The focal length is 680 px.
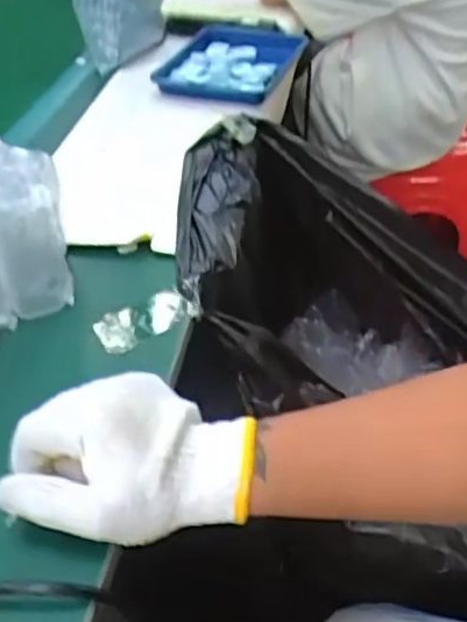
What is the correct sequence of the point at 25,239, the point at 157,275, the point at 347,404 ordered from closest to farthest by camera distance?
1. the point at 347,404
2. the point at 25,239
3. the point at 157,275

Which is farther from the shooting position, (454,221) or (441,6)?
(454,221)

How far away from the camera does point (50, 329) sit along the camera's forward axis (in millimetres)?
573

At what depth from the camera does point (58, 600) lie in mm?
380

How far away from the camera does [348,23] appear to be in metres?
1.204

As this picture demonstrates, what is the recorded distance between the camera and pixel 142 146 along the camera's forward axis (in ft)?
3.339

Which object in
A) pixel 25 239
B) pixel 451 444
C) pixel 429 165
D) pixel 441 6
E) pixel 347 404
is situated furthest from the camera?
pixel 429 165

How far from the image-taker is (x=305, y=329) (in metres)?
0.935

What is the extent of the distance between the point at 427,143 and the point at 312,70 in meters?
0.278

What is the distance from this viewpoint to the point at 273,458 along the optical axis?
40.9 cm

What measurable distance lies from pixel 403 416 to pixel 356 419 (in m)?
0.030

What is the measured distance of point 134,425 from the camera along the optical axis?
397mm

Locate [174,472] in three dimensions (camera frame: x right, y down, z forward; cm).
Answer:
(-3.5, 9.5, 40.3)

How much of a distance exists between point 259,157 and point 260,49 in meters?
0.307

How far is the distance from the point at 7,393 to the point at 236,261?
0.735ft

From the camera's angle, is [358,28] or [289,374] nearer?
[289,374]

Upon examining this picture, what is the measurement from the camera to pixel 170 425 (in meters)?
0.413

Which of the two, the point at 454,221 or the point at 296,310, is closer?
the point at 296,310

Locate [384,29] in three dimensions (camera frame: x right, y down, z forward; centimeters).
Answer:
(27.5, -51.1, 120.1)

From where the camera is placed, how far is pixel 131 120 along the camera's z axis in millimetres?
972

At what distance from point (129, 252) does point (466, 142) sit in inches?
37.32

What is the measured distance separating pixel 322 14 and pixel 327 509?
1.031 metres

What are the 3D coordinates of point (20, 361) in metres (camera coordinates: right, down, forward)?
(-0.171, 0.041, 0.555)
